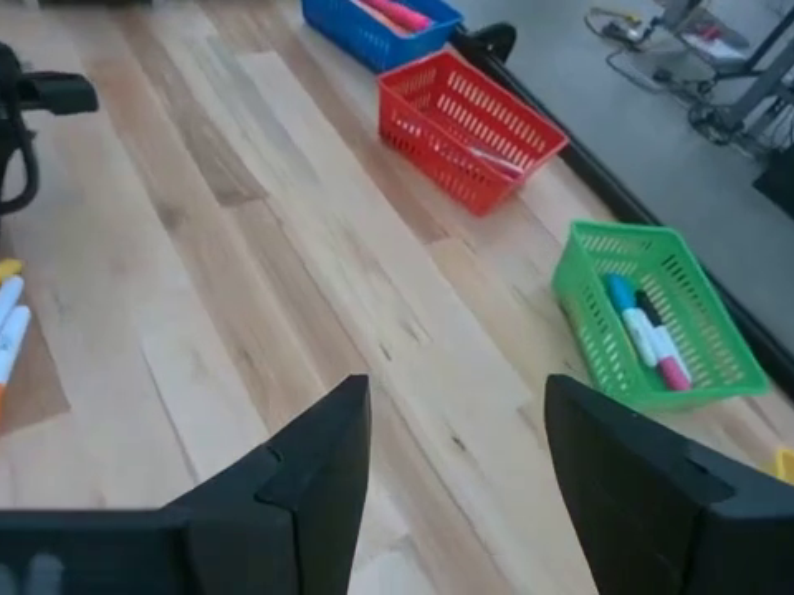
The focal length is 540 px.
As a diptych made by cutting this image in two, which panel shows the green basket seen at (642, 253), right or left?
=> right
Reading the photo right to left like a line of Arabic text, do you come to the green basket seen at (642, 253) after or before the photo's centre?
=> before
